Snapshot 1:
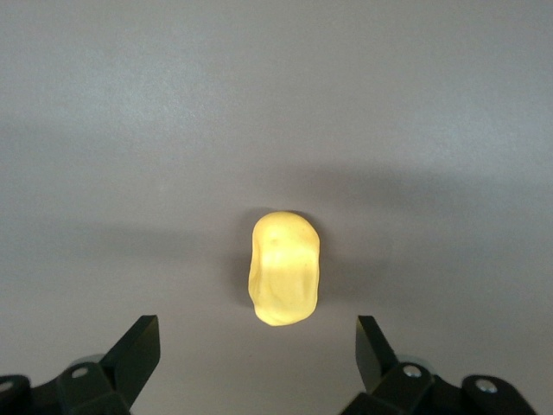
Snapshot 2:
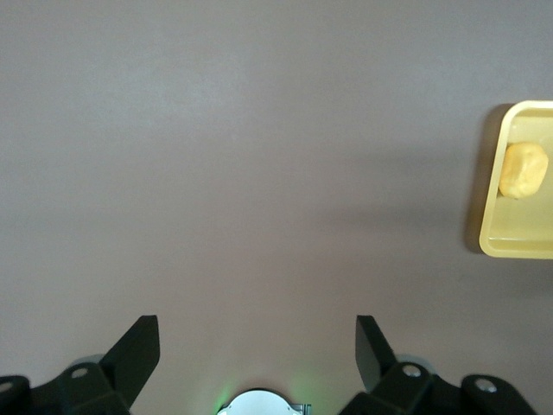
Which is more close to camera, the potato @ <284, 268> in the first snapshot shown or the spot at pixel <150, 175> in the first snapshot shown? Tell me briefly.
The potato @ <284, 268> in the first snapshot shown sits closer.

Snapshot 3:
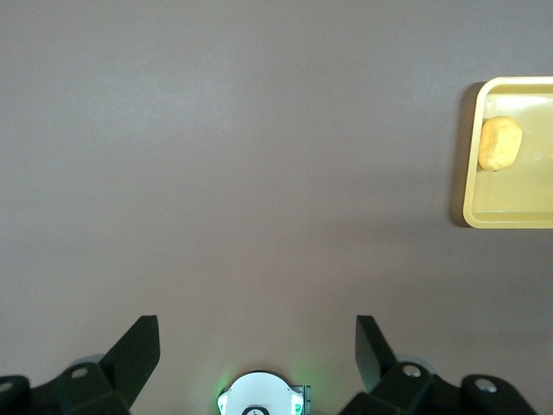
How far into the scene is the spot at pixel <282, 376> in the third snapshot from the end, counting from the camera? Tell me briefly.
About 313 mm from the camera.

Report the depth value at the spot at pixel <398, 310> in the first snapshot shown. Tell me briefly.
The depth is 300 mm.

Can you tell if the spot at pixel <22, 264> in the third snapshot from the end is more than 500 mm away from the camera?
No.

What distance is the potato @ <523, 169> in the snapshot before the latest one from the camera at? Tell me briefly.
I'd estimate 526 mm.

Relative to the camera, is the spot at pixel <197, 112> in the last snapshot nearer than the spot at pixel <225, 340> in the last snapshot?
Yes.

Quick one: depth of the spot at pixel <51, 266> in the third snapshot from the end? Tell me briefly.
About 293 mm.

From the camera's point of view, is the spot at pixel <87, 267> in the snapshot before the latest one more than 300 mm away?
Yes.

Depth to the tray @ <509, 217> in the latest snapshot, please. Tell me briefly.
Estimated at 621 mm.

